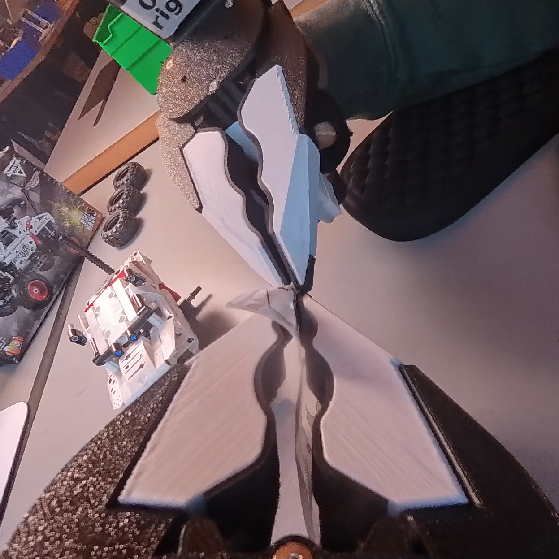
What is the true 3D distance from the point at (173, 172) to the point at (361, 372)? -> 15.9 centimetres
nearer the camera? the point at (361, 372) or the point at (279, 239) -> The nearer one is the point at (361, 372).
What's the distance to the point at (145, 309) from the camera position? -> It's 26.5 centimetres away.
Distance of the point at (194, 442) from the lens? -> Maybe 7.2 centimetres.
Estimate the distance from the camera to the point at (254, 285). -> 34.4 centimetres from the camera.
Which one is more distant from the lens: the point at (159, 224) or the point at (173, 172)? -> The point at (159, 224) sits farther back.
what is distance between the point at (279, 239) and the point at (145, 309) -> Roughly 15.0 centimetres.
Calculate the distance from the point at (194, 442) to the point at (159, 224). -> Estimated: 47.6 centimetres.
